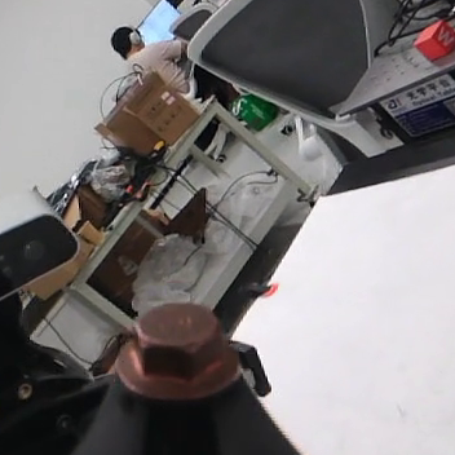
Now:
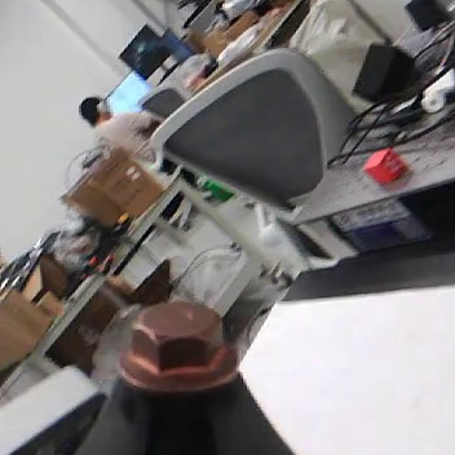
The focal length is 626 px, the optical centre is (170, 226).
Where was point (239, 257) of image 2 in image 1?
[277, 182]
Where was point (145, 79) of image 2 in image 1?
[176, 7]
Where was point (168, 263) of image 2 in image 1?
[205, 191]
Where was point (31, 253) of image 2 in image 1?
[69, 184]
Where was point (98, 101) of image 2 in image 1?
[130, 31]
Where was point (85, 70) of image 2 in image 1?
[118, 0]
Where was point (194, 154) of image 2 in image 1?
[230, 63]
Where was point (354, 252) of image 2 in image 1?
[401, 143]
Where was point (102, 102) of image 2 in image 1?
[134, 32]
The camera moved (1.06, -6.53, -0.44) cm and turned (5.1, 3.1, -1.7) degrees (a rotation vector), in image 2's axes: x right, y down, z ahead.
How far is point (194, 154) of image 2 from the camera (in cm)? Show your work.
Match in image 1: (230, 63)
Lens distortion: small
Without the rotation = (230, 63) rotated by (-5.1, -3.1, 1.7) degrees = (199, 123)
Parallax in y = 123 - 154 = -31 px
Pixels from centre = 123 - 226 = -103 px
Depth = (focal length * move down - pixels from centre * move ahead) / parallax = (626 * (-6.53) - (-103) * (-0.44)) / (-31) = (-4087.78 - 45.32) / (-31) = -4133.1 / (-31) = 133.3 cm
